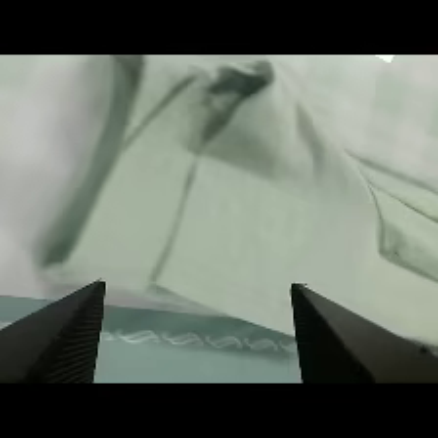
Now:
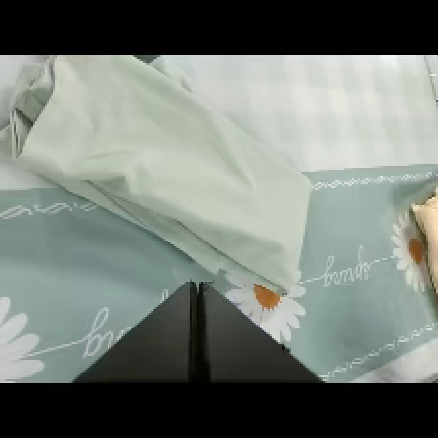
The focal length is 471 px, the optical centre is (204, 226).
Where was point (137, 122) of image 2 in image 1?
[361, 259]
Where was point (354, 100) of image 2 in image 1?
out of view
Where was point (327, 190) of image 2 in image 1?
out of view
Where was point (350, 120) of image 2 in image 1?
out of view
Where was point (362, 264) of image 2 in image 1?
out of view
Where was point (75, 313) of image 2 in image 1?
out of view
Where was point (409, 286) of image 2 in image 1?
out of view
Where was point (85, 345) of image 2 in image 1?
out of view
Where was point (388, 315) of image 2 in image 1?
out of view
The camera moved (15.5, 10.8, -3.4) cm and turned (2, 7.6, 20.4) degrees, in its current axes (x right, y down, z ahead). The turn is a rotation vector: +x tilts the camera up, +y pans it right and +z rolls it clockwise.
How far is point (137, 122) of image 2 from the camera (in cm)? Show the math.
Same point in image 1: (361, 259)
Lens distortion: small
Without the rotation = (361, 259) rotated by (-2, -7.6, -20.4) degrees = (300, 230)
Disparity in x = 300 − 137 = 163 px
Pixels from centre = 300 − 204 = 96 px
Depth = (focal length × move right − pixels from centre × move ahead) / disparity = (471 × 15.5 − 96 × (-3.4)) / 163 = (7300.5 − (-326.4)) / 163 = 7626.9 / 163 = 46.8 cm
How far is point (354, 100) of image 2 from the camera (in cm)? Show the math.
Same point in image 1: out of view, so can't triangulate
Estimated depth ≈ 69.5 cm
